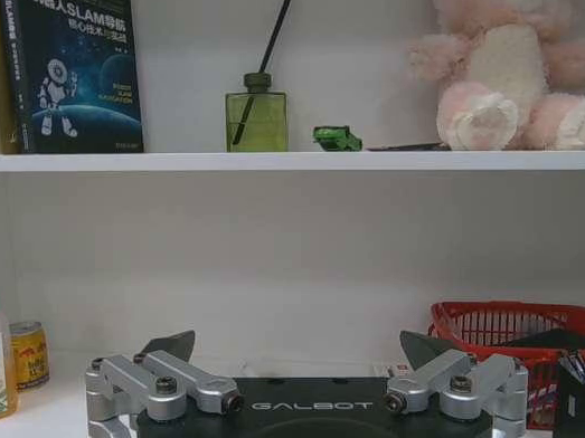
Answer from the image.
Q: distance between the spot at 464,118 and the spot at 357,57? Report lengths in mm. Return JSON.
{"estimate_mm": 254}

Of the spot at 263,300 and the spot at 464,118, which is a longer way from the camera? Return JSON.
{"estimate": "spot at 263,300"}

How much deeper does the spot at 66,270 sit in the image than the spot at 77,125? Report lengths in mm. Return JSON.
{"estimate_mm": 168}

